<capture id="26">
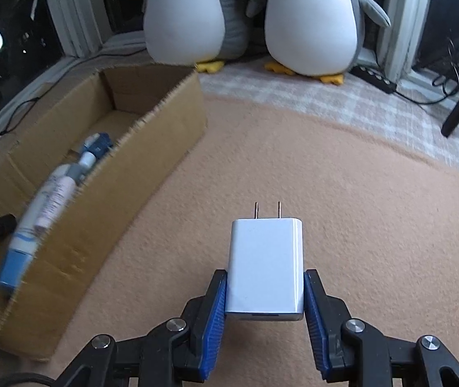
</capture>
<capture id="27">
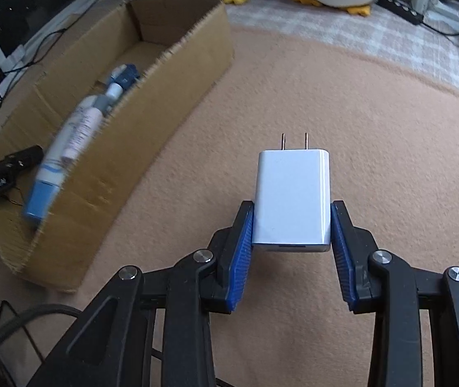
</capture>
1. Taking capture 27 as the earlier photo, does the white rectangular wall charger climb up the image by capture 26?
No
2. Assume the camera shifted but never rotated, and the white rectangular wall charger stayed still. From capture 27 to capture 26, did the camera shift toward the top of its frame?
Yes
